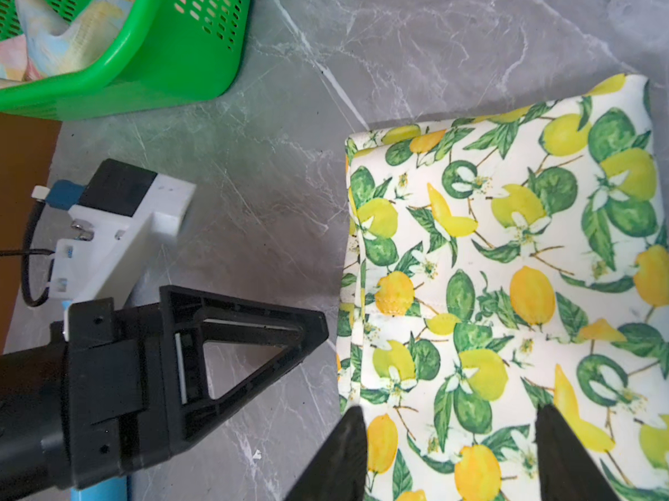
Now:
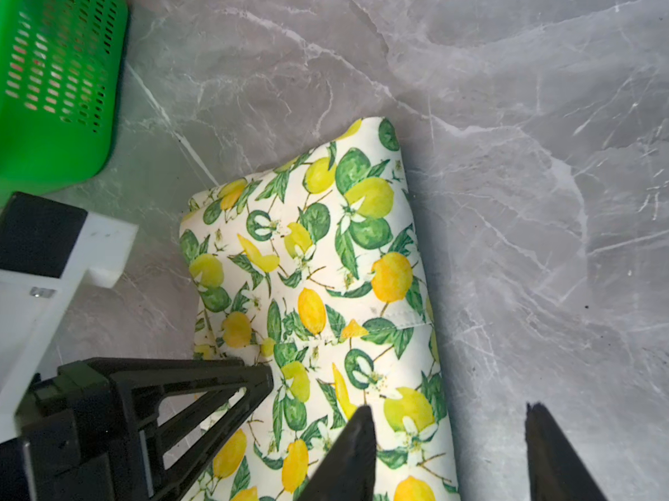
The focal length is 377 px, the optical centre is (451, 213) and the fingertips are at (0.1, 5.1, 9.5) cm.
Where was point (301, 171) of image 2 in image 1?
[537, 126]
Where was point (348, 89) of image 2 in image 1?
[550, 39]
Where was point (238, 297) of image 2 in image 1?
[407, 257]
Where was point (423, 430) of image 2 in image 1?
out of view
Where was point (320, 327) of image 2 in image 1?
[542, 317]
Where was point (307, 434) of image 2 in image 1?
[494, 441]
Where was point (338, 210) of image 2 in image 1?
[591, 181]
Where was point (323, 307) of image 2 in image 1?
[552, 294]
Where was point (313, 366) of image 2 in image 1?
[518, 361]
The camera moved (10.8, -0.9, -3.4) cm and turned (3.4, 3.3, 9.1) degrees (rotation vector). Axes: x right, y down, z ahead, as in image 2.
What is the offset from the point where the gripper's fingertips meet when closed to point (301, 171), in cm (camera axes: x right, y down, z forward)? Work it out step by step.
Match in image 1: (537, 126)
Lens distortion: small
With the camera's turn undone = (537, 126) rotated by (-3.4, -3.3, -9.1) degrees = (501, 139)
Shift in x = 501 - 301 = 200 px
Pixels from centre = 501 - 451 = 50 px
Depth = (focal length × move right - pixels from centre × move ahead) / shift = (377 × 10.8 - 50 × (-3.4)) / 200 = (4071.6 - (-170)) / 200 = 4241.6 / 200 = 21.2 cm
Right of the camera ≈ -8.4 cm
Down from the camera ≈ -2.2 cm
From the fingertips = (right, down, depth) - fingertips = (-8.4, -2.2, 21.2) - (0.1, 5.1, 9.5) = (-8.5, -7.3, 11.7) cm
Would the fingertips close on that exact spot? no
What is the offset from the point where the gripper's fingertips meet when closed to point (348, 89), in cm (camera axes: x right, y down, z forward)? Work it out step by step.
Match in image 1: (550, 39)
Lens distortion: small
With the camera's turn undone = (550, 39) rotated by (-3.4, -3.3, -9.1) degrees = (499, 56)
Shift in x = 499 - 348 = 151 px
Pixels from centre = 499 - 451 = 48 px
Depth = (focal length × move right - pixels from centre × move ahead) / shift = (377 × 10.8 - 48 × (-3.4)) / 151 = (4071.6 - (-163.2)) / 151 = 4234.8 / 151 = 28.0 cm
Right of the camera ≈ -7.6 cm
Down from the camera ≈ -8.6 cm
From the fingertips = (right, down, depth) - fingertips = (-7.6, -8.6, 28.0) - (0.1, 5.1, 9.5) = (-7.7, -13.7, 18.5) cm
Would the fingertips close on that exact spot? no
